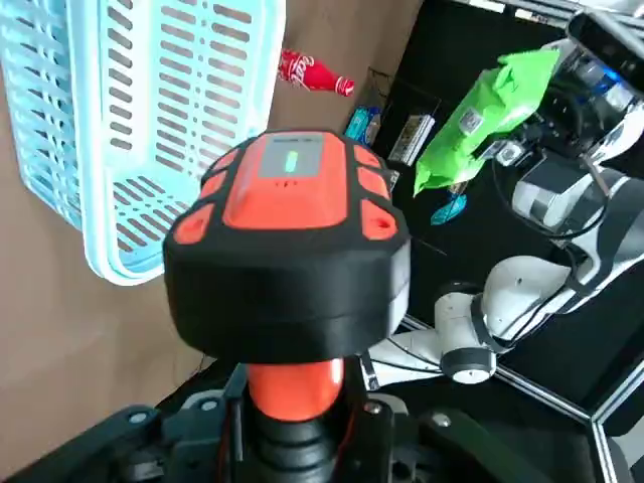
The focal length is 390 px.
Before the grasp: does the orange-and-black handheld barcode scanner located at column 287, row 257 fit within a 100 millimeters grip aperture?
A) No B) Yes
B) Yes

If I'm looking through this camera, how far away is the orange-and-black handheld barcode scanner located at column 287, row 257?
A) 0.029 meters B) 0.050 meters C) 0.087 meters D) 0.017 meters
C) 0.087 meters

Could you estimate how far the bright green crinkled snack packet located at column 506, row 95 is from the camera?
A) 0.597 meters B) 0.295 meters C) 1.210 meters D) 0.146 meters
B) 0.295 meters

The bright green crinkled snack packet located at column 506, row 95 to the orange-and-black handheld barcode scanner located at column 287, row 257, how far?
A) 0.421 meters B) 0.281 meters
B) 0.281 meters

